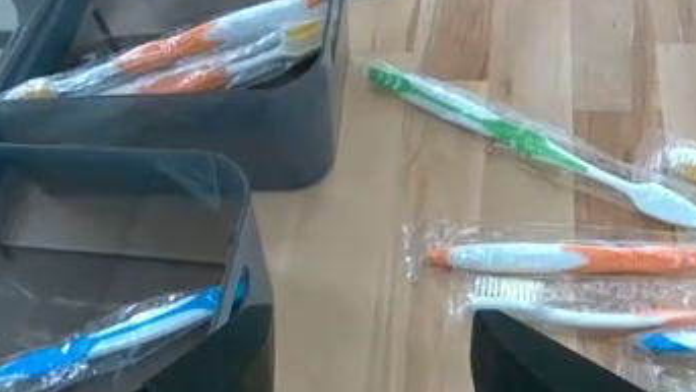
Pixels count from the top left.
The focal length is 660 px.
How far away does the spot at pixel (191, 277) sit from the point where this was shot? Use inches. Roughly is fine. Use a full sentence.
From the viewpoint of this photo, the spot at pixel (191, 277) is 13 inches away.

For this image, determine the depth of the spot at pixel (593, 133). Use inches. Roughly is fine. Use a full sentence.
From where the picture was taken, the spot at pixel (593, 133) is about 14 inches away.

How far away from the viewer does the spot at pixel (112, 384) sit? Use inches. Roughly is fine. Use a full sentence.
Along the camera's viewing axis, the spot at pixel (112, 384) is 12 inches out.

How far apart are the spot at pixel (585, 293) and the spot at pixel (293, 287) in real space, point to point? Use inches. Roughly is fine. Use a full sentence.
A straight line from the spot at pixel (585, 293) to the spot at pixel (293, 287) would be 5 inches long.

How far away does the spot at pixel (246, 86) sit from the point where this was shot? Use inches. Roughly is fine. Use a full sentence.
From where the picture was taken, the spot at pixel (246, 86) is about 15 inches away.

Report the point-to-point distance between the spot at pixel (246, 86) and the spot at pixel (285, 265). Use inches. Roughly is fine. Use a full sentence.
In the real scene, the spot at pixel (246, 86) and the spot at pixel (285, 265) are separated by 4 inches, point to point.

